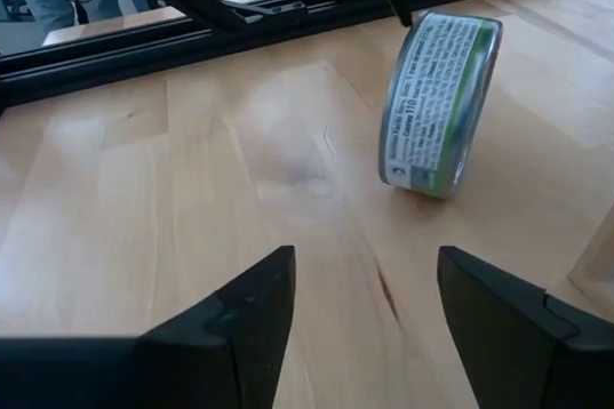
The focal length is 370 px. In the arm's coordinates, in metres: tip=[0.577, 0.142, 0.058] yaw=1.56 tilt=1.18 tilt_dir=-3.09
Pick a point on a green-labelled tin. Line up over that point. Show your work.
Green-labelled tin: at (444, 67)
Where the gripper would land: (379, 352)
Gap right in the picture ≈ 0.038 m
Gap up in the picture ≈ 0.083 m
Picture right, in the arm's axes = (cos(yaw), sin(yaw)) = (cos(1.56), sin(1.56)) = (0.011, 1.000)
Picture up, in the arm's axes = (-sin(yaw), cos(yaw)) = (-1.000, 0.011)
Move = gap right · picture right + gap up · picture up = 0.038 · (0.011, 1.000) + 0.083 · (-1.000, 0.011) = (-0.083, 0.039) m
Target = tip + move = (0.577, 0.142) + (-0.083, 0.039) = (0.494, 0.181) m
Distance to move = √((-0.083)² + 0.039²) = 0.092 m
Lined up already (within 0.02 m)? 0.092 ≥ 0.02, so no
